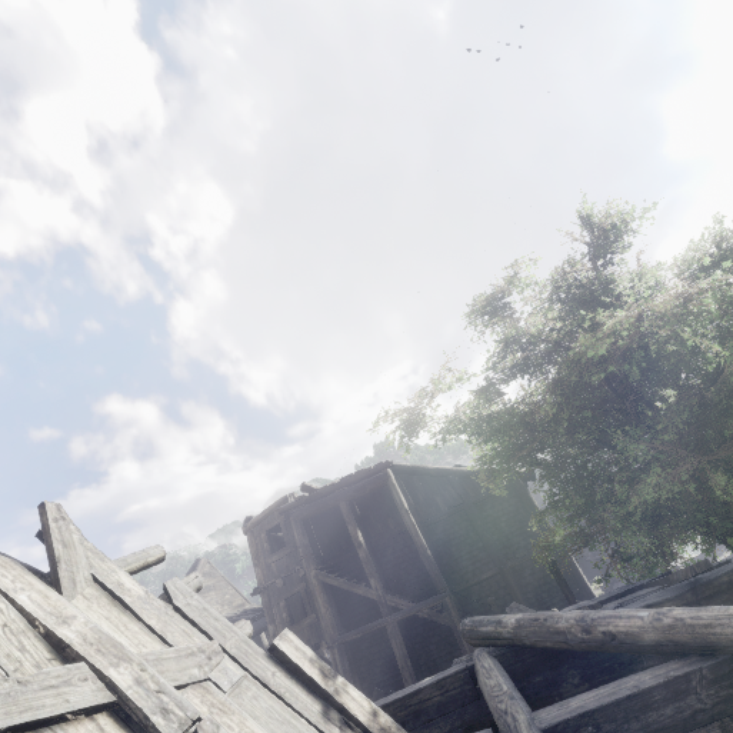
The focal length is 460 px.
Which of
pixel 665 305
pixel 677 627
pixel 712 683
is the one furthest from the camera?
pixel 665 305

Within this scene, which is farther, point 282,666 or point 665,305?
point 665,305

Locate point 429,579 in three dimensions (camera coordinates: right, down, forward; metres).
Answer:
(2.65, 9.27, 19.91)

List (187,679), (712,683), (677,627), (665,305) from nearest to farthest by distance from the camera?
(187,679)
(712,683)
(677,627)
(665,305)

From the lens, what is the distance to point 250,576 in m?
63.9

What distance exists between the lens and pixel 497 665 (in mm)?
6184

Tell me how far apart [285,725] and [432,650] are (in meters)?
17.4

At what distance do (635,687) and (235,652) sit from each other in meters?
3.87

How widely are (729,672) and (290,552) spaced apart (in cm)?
1710

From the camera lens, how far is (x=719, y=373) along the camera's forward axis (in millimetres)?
11368

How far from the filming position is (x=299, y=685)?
4517 mm

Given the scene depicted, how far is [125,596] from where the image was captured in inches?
171

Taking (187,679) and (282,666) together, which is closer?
(187,679)

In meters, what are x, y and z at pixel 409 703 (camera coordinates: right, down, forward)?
(0.60, 4.88, 6.63)

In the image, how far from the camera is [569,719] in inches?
173

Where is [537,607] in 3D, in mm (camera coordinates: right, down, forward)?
(6848, 9807, 18784)

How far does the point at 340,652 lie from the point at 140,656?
16.0 meters

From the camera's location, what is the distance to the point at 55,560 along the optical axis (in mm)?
4157

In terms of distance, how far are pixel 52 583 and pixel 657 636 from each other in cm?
610

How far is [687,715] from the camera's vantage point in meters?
4.35

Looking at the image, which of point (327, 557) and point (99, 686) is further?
point (327, 557)

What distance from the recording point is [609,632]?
215 inches

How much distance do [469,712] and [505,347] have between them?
8.88 metres
